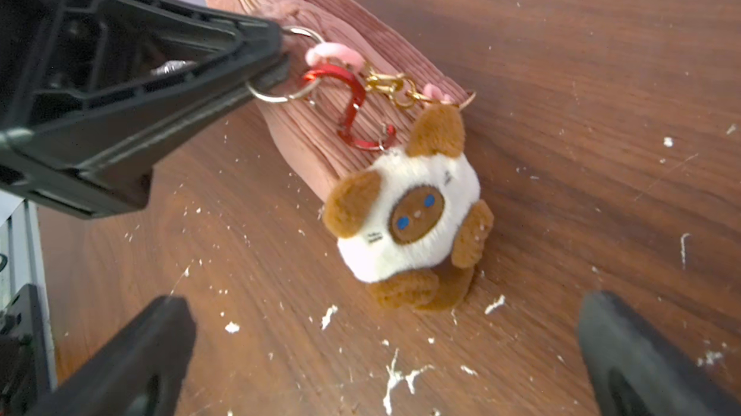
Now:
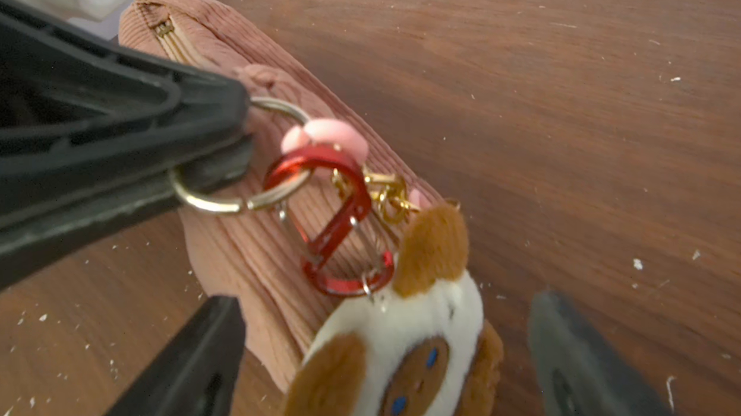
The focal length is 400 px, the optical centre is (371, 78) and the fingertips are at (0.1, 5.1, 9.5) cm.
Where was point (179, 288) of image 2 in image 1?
[284, 186]
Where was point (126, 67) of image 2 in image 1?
[206, 22]
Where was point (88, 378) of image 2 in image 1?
[232, 247]
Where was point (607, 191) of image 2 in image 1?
[646, 78]
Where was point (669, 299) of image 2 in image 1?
[696, 170]
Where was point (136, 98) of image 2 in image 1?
[218, 40]
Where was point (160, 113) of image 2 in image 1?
[233, 50]
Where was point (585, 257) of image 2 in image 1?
[615, 139]
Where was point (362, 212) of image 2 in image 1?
[360, 100]
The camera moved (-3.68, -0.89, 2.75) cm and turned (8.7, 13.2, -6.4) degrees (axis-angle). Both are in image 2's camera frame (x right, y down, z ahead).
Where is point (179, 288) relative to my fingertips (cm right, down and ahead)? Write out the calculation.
In image 1: (284, 186)
Lens distortion: small, but non-square pixels can throw off triangulation
Depth ≈ 27.9 cm
Right of the camera ≈ -13.5 cm
Down from the camera ≈ 13.8 cm
Offset = (right, down, depth) − fingertips = (-13.5, 13.8, 27.9) − (0.1, 5.1, 9.5) = (-13.6, 8.7, 18.4) cm
Between the fingers? no
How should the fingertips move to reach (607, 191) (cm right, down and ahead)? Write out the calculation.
In image 1: (646, 78)
Lens distortion: small
With the camera's turn undone = (646, 78) rotated by (-8.7, -13.2, 6.4) degrees = (526, 159)
Parallax in x = 526 − 607 = -81 px
Pixels from centre = 526 − 371 = 155 px
Depth = (focal length × move right − pixels from centre × move ahead) ÷ parallax = (400 × (-3.68) − 155 × 2.75) ÷ (-81) = (-1472 − 426.25) ÷ (-81) = -1898.25 ÷ (-81) = 23.4 cm
Right of the camera ≈ 13.7 cm
Down from the camera ≈ 6.2 cm
Offset = (right, down, depth) − fingertips = (13.7, 6.2, 23.4) − (0.1, 5.1, 9.5) = (13.6, 1.1, 13.9) cm
Between the fingers? no
